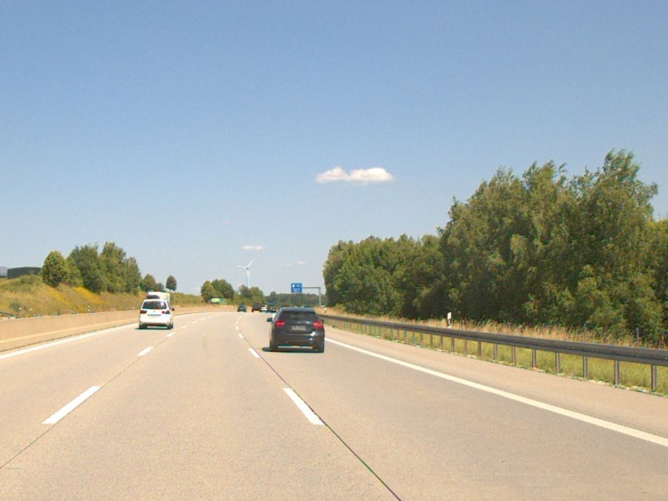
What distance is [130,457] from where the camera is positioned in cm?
1037

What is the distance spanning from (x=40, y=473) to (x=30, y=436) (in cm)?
269

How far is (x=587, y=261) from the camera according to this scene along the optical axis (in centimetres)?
6726

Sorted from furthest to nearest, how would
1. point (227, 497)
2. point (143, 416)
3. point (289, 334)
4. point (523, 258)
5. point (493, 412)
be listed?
point (523, 258) → point (289, 334) → point (493, 412) → point (143, 416) → point (227, 497)

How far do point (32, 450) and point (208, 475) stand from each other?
2.34 m

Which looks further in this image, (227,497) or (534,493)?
(534,493)

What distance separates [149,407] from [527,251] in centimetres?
6511

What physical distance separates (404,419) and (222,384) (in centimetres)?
621

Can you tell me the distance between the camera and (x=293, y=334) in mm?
33602

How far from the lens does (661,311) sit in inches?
2646

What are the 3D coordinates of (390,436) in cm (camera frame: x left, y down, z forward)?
(-65, 207, 1253)

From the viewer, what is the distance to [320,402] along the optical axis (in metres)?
16.8

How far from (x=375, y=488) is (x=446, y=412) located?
6749 mm

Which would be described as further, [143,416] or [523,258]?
[523,258]

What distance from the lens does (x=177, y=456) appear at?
10.5 meters

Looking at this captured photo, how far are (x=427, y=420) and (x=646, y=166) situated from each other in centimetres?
5484

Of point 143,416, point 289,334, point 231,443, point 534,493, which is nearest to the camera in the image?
point 534,493

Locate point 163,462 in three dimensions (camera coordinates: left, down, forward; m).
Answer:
(1.63, 1.93, 10.12)

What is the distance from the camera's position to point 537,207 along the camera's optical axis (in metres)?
81.1

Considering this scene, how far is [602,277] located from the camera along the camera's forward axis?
6797cm

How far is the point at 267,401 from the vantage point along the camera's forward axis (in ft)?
55.1

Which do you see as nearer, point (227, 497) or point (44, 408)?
point (227, 497)

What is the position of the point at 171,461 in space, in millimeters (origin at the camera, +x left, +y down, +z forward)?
(1568, 1936, 10204)
